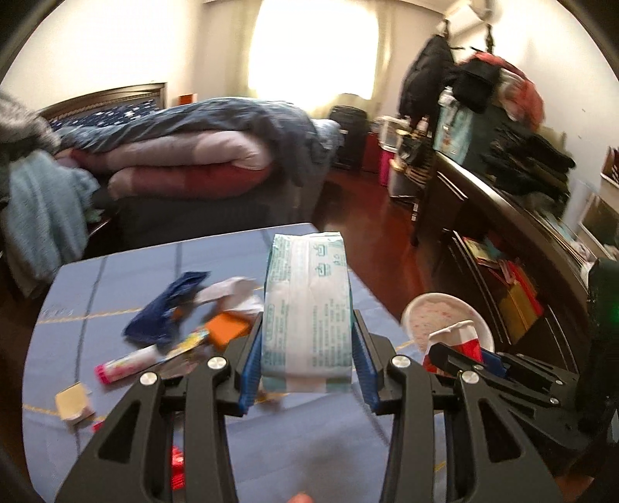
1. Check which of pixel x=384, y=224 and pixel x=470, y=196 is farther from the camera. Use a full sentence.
Looking at pixel x=384, y=224 and pixel x=470, y=196, the one further back is pixel x=384, y=224.
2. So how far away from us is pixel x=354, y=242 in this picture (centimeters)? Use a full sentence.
The image puts pixel x=354, y=242 at a depth of 148 cm.
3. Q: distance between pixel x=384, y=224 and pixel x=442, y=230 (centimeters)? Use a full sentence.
Going straight from pixel x=384, y=224 to pixel x=442, y=230 covers 68 cm.
